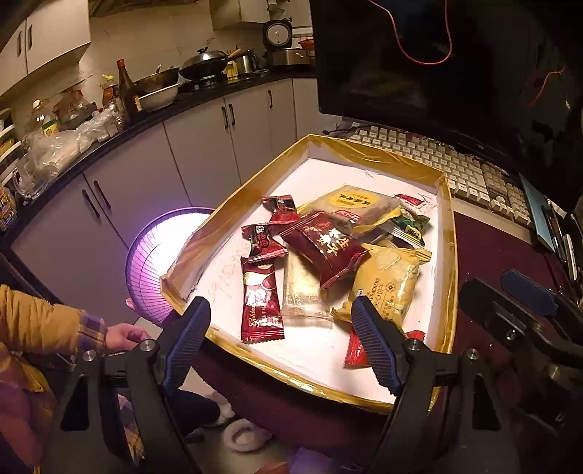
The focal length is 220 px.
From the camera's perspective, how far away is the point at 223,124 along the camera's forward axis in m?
1.039

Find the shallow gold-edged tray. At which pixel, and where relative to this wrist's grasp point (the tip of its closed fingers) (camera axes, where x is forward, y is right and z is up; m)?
(450,255), offset (0.041, 0.163, 0.019)

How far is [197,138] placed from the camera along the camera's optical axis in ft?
3.051

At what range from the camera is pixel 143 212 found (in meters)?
0.815

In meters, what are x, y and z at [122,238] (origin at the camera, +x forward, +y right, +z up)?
(0.745, -0.644, 0.003)

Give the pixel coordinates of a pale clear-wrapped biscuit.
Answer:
(302, 291)

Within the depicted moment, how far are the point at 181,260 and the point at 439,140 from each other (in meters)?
0.508

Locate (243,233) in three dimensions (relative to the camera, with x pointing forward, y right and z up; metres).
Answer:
(0.241, -0.041, 0.006)

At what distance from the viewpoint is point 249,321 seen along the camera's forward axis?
17.6cm

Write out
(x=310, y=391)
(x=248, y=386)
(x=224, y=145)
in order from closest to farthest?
1. (x=310, y=391)
2. (x=248, y=386)
3. (x=224, y=145)

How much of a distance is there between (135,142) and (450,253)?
953 mm

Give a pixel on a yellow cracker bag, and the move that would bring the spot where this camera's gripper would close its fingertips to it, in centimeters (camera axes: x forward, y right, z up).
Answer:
(386,284), offset (2.3, 7.9, 0.0)

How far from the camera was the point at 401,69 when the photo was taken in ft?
0.938

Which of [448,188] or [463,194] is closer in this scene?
[448,188]

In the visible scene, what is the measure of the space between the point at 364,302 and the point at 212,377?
139mm

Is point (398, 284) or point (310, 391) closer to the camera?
point (310, 391)

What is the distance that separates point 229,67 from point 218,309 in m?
1.738

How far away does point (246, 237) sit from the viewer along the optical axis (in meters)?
0.237

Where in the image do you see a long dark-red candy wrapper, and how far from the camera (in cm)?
(261, 298), 18.8 cm

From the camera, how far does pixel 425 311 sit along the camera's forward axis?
163 mm

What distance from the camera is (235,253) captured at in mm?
225
